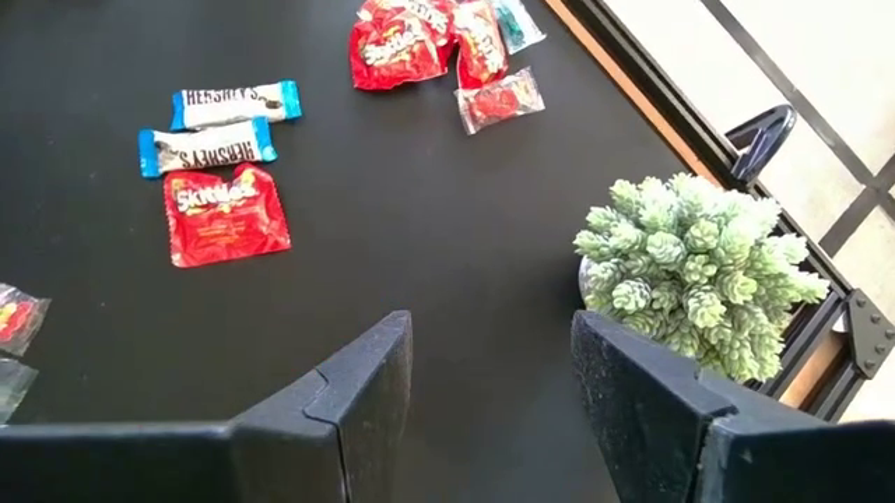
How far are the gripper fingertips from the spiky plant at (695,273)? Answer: 21 cm
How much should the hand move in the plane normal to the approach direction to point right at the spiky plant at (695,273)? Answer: right: 13 cm, down: 5 cm
